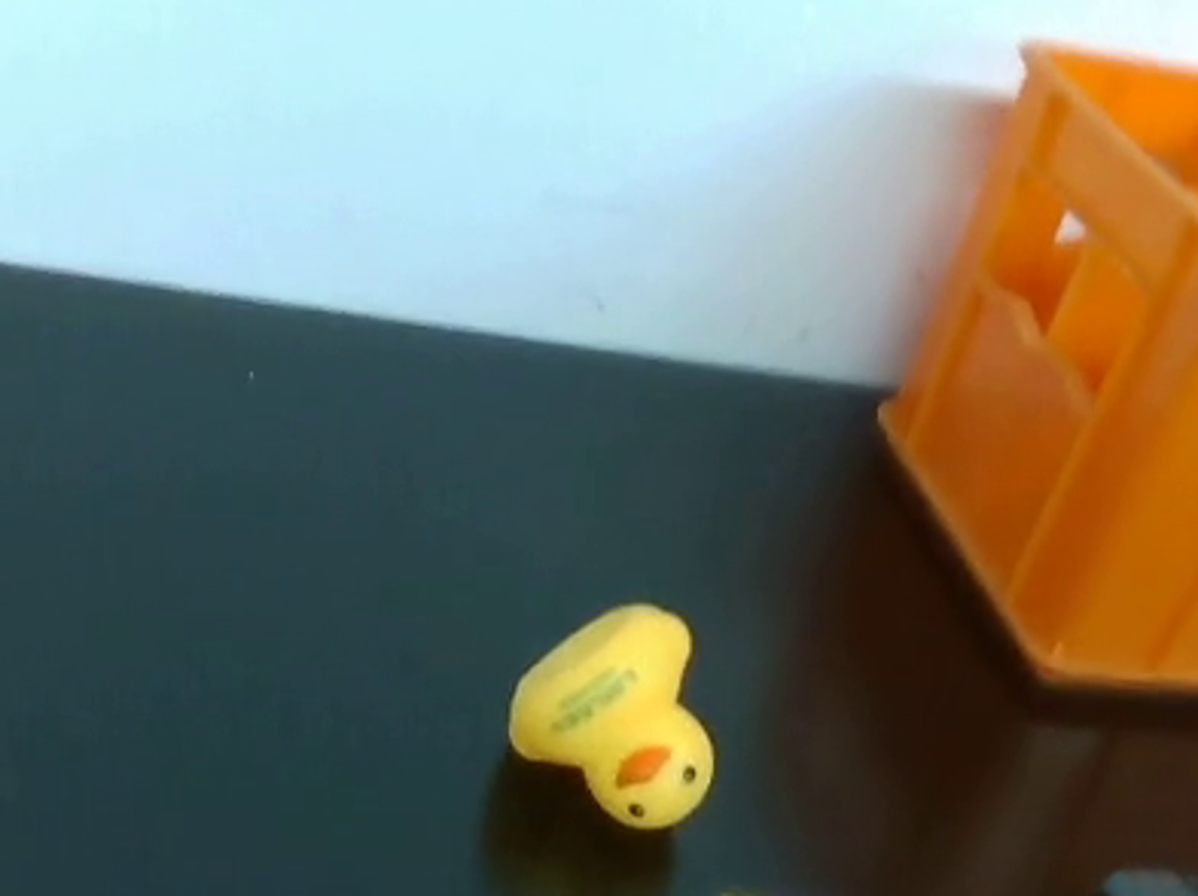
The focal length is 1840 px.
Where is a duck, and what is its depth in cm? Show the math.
Pixel: (595, 708)
Edges: (549, 652), (711, 762)
Size in pixels = √((711 - 549)² + (762 - 652)²) = 196 px
Real size ≈ 4.6 cm
Distance from the camera = focal length · real size / size in pixels = 1840 · 4.6 / 196 = 43.2 cm
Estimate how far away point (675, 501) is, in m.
0.576
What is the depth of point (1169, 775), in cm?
51.5
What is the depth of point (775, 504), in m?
0.591
